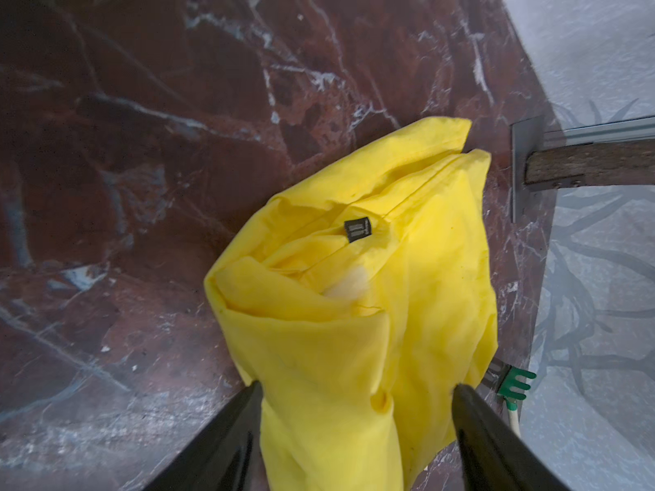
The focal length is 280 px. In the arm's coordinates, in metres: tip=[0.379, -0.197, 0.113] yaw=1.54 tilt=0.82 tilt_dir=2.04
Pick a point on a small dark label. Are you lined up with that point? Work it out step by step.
Small dark label: at (357, 229)
Going straight down, the gripper lands at: (242, 318)
Offset right in the image: about 0.080 m
Offset up in the image: about 0.048 m
Image right, in the arm's axes = (cos(yaw), sin(yaw)) = (cos(1.54), sin(1.54)) = (0.031, 1.000)
Image up, in the arm's axes = (-sin(yaw), cos(yaw)) = (-1.000, 0.031)
Move = offset right * image right + offset up * image up = 0.080 * (0.031, 1.000) + 0.048 * (-1.000, 0.031) = (-0.046, 0.081) m
Goal = tip + move = (0.379, -0.197) + (-0.046, 0.081) = (0.333, -0.116) m
Length of the move = sqrt((-0.046)^2 + 0.081^2) = 0.093 m
Lined up (within 0.02 m)? 0.093 >= 0.02, so no
